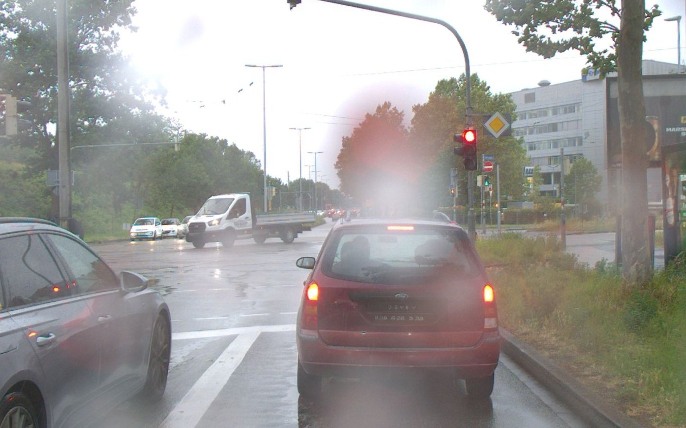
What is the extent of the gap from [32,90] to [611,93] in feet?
187

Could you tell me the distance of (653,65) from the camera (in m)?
6.93

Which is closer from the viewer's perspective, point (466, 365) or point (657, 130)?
point (466, 365)

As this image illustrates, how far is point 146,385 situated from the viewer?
19.6 feet

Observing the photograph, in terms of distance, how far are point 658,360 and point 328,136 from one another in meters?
3.49

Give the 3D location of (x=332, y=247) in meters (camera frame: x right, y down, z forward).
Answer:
(-0.08, 0.25, 6.16)

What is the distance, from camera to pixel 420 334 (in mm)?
6041

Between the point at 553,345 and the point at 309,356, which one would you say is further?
the point at 553,345

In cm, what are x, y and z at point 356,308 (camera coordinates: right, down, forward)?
(10, 68, 607)

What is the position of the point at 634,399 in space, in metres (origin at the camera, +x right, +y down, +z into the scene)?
(2.52, 1.53, 6.87)

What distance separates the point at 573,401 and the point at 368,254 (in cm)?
245

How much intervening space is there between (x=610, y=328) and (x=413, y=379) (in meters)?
3.49

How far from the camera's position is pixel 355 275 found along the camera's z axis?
6.11 m

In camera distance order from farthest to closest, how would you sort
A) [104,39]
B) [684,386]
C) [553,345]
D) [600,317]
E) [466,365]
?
[104,39]
[600,317]
[553,345]
[684,386]
[466,365]

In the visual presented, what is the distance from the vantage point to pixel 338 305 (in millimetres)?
6110

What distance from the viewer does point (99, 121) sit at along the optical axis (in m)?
61.5

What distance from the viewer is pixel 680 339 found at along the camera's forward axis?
789 centimetres

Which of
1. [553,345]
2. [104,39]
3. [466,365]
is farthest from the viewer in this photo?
[104,39]

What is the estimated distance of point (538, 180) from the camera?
713 cm

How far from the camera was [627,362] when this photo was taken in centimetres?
702

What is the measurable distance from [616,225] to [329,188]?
8.73ft

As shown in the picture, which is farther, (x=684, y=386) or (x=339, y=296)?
(x=684, y=386)

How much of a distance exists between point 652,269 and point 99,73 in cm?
5584
